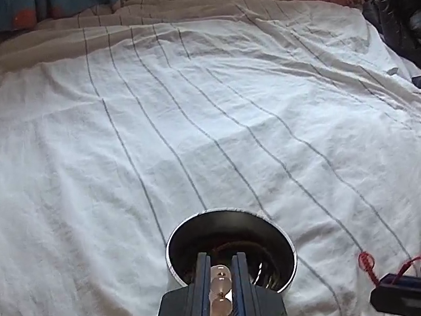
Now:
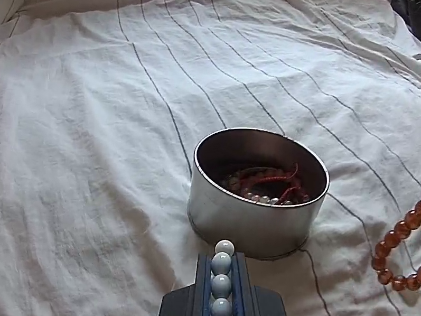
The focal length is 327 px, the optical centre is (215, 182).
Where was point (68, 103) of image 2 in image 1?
[45, 184]
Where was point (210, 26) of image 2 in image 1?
[179, 67]
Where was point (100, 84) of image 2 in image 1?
[73, 157]
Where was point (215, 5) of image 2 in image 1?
[183, 41]
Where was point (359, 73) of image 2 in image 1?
[333, 102]
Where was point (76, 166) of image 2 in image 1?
[60, 262]
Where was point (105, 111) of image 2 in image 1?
[81, 191]
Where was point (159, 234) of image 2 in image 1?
out of view
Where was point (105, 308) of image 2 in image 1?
out of view
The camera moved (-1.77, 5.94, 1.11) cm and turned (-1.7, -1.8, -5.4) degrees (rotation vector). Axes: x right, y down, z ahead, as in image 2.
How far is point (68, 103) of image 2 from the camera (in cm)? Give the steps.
In image 1: (45, 184)
Lens distortion: too large to triangulate
Estimated depth ≈ 31.3 cm
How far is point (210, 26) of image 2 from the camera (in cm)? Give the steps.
In image 1: (179, 67)
Lens distortion: too large to triangulate
Estimated depth ≈ 58.5 cm
